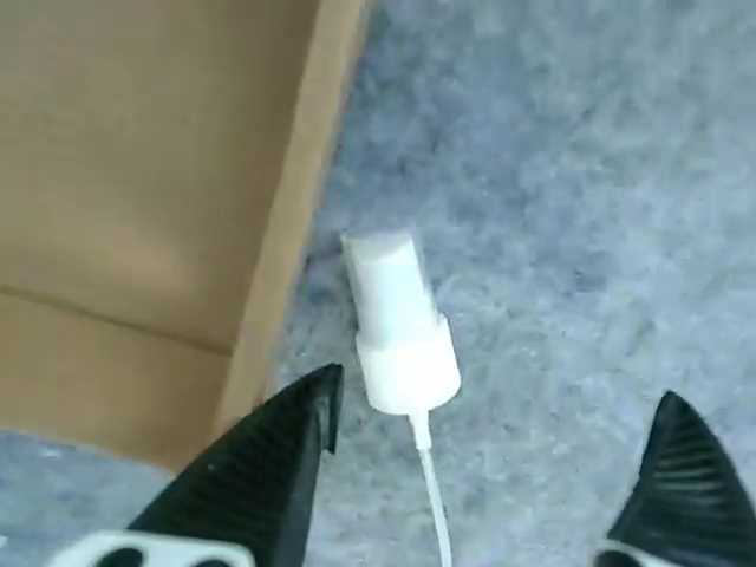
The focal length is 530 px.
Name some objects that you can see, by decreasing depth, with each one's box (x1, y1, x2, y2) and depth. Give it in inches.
- brown cardboard box: [0, 0, 366, 469]; 4.7 in
- white spray pump nozzle: [344, 230, 461, 567]; 4.6 in

